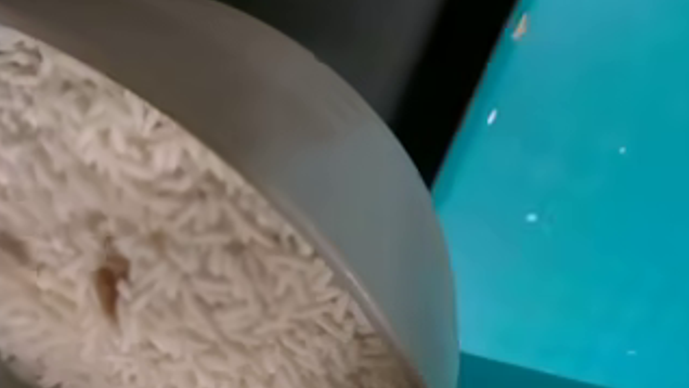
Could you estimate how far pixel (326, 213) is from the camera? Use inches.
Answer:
3.2 inches
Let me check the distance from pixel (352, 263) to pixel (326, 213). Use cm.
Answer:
0.7 centimetres
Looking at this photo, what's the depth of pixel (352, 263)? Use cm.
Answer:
7.9 centimetres
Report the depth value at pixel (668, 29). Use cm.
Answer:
21.4 centimetres
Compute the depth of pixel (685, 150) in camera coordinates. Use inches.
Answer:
9.2 inches
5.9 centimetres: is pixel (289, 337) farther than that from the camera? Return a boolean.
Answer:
true
